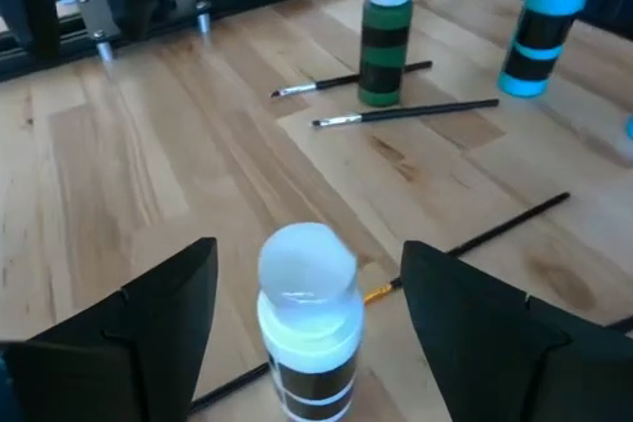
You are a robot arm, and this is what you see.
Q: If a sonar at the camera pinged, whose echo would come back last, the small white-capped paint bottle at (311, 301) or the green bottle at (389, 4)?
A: The green bottle.
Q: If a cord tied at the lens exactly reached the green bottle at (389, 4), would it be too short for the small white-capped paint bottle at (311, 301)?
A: No.
